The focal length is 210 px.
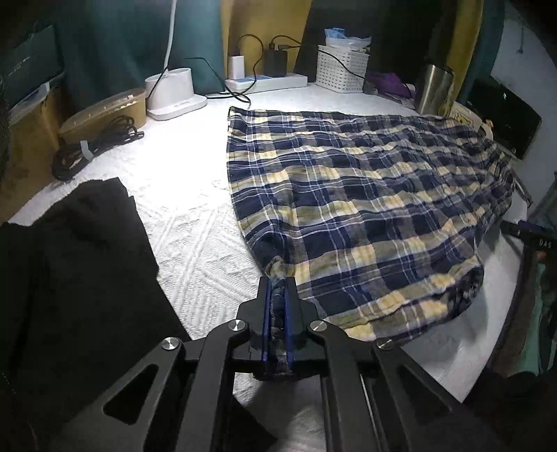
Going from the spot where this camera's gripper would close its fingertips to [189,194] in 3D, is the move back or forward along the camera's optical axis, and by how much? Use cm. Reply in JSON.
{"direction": "forward", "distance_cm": 3.8}

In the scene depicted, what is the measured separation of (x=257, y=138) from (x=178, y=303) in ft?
0.591

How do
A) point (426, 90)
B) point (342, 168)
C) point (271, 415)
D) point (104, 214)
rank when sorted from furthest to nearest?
1. point (426, 90)
2. point (342, 168)
3. point (104, 214)
4. point (271, 415)

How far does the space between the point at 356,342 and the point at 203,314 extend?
84 millimetres

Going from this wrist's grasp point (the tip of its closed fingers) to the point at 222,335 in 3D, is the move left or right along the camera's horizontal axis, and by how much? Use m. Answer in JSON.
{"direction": "left", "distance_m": 0.019}

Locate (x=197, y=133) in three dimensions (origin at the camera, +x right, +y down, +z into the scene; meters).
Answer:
(-0.100, -0.127, 0.240)

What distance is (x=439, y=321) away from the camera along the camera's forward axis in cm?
10.0

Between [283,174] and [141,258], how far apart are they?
0.129 metres

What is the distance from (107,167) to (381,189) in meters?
0.305

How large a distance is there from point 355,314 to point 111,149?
0.341 metres

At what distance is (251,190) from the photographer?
16.6 cm

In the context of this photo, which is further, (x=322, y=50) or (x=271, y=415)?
(x=322, y=50)

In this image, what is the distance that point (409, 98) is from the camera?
16.49 inches

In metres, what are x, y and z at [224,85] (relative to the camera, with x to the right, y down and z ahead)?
(-0.108, -0.308, 0.361)

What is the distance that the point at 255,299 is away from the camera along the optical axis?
0.315 ft

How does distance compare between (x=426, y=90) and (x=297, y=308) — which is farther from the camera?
(x=426, y=90)

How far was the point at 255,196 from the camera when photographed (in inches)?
6.30

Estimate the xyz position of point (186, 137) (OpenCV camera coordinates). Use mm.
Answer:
(-112, -118, 233)

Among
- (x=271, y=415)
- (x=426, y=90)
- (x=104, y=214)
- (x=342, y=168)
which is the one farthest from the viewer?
(x=426, y=90)

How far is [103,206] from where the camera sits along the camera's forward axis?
146 mm

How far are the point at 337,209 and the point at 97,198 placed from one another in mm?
218

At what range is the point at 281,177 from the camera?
0.173 meters

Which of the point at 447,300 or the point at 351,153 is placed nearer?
the point at 447,300

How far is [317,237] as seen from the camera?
0.459 feet

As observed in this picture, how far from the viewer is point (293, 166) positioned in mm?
184

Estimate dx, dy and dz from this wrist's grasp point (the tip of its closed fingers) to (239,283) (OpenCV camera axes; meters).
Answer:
(-0.022, -0.004, -0.005)

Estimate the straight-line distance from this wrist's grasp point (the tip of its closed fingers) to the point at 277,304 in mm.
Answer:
23
